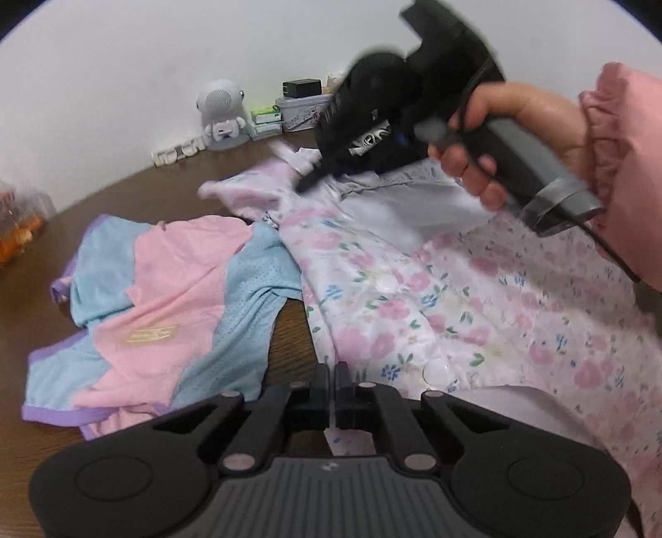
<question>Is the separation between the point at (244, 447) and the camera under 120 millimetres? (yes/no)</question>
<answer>Yes.</answer>
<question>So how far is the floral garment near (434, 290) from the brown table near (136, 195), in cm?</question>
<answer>~45.3 centimetres.</answer>
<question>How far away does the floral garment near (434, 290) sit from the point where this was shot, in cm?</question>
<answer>~19.5 centimetres.</answer>
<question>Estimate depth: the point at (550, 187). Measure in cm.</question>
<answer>~12.7 centimetres.</answer>
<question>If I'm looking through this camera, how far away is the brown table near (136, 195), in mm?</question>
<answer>~395 millimetres.</answer>
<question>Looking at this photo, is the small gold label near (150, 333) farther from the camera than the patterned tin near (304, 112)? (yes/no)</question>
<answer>No.</answer>
